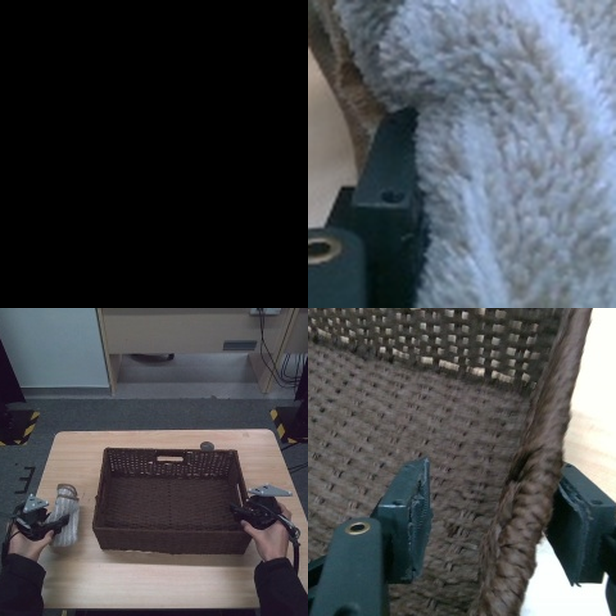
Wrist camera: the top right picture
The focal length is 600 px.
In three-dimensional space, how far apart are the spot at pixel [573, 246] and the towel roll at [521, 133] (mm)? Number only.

16

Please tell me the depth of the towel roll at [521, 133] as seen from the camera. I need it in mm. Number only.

79

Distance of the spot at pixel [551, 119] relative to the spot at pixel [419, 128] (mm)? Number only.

20

